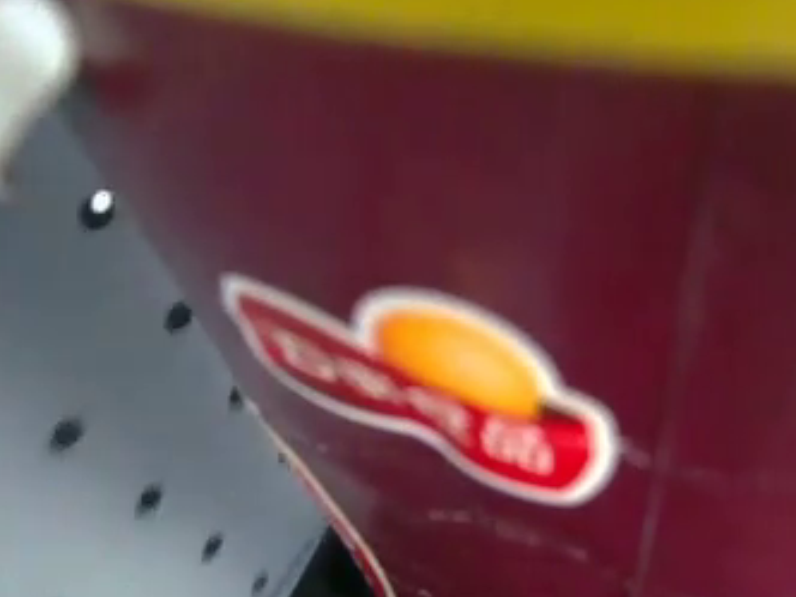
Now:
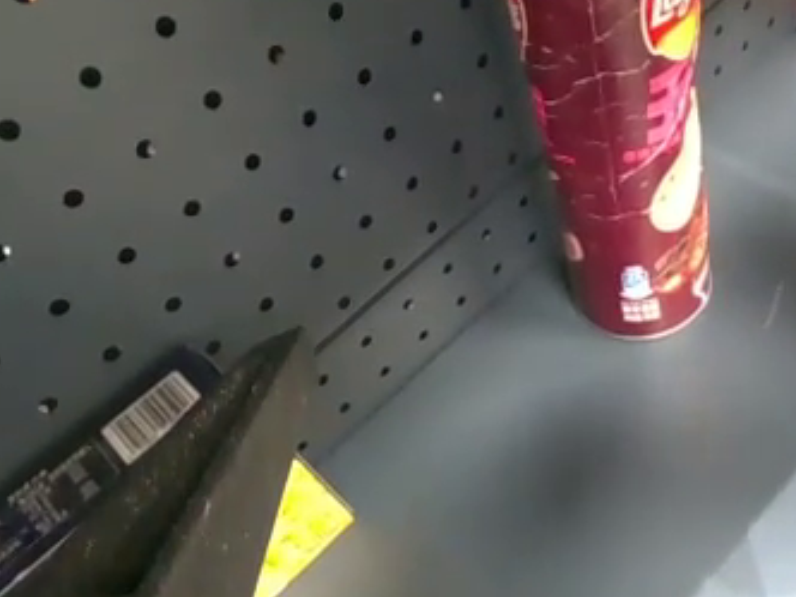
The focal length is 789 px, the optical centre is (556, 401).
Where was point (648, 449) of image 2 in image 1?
out of view
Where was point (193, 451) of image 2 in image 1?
on the gripper
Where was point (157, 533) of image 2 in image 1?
on the gripper
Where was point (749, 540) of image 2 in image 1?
out of view
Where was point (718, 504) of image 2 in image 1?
out of view
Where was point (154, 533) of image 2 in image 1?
on the gripper
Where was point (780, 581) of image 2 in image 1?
out of view
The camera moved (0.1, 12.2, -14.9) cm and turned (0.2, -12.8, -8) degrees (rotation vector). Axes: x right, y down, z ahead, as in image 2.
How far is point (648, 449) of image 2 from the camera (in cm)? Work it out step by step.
In image 1: out of view, so can't triangulate
Depth by eye ≈ 33.0 cm
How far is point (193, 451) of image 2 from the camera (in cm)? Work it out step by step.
In image 1: it moves with the camera, so can't triangulate
Depth by eye ≈ 9.6 cm
